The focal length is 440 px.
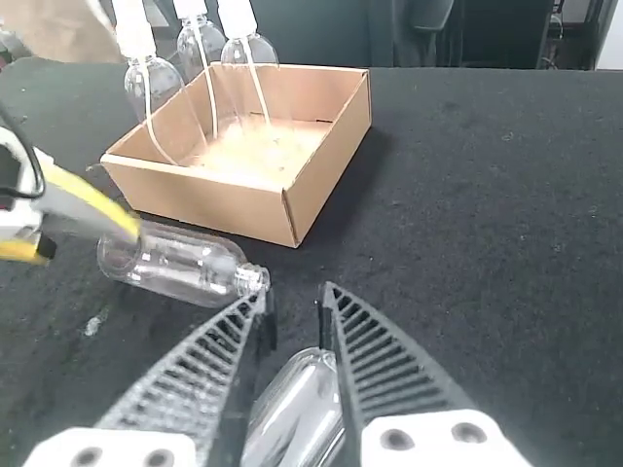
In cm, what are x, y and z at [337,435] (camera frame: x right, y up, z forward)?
(0.8, -8.9, 19.5)

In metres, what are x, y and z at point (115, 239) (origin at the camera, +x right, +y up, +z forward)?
(-0.113, -0.003, 0.244)

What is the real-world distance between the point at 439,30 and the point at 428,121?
1.510 ft

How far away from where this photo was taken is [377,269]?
0.257 metres

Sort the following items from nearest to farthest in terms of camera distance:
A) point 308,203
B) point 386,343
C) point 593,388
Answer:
point 386,343 < point 593,388 < point 308,203

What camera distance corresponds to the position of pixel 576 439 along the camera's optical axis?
0.182 metres

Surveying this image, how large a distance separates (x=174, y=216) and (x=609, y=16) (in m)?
1.386

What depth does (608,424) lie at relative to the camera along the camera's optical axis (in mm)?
184

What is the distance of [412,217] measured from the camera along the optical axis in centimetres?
28.1

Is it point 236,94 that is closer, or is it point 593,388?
point 593,388

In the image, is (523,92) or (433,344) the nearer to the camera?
(433,344)

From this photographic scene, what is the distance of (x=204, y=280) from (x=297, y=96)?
19.4 cm

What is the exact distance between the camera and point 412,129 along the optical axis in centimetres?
34.4

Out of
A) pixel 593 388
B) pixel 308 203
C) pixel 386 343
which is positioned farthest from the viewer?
pixel 308 203

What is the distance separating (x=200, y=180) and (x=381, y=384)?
0.202 m

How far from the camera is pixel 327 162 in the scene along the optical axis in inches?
11.24

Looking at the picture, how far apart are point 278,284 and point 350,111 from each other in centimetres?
13.2

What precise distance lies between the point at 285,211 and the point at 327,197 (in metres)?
0.054

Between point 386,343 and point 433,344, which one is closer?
point 386,343

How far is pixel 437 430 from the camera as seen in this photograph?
0.081 m

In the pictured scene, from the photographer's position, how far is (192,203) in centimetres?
29.2

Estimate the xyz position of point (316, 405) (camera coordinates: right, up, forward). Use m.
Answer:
(-0.001, -0.080, 0.204)

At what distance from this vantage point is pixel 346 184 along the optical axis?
1.026ft
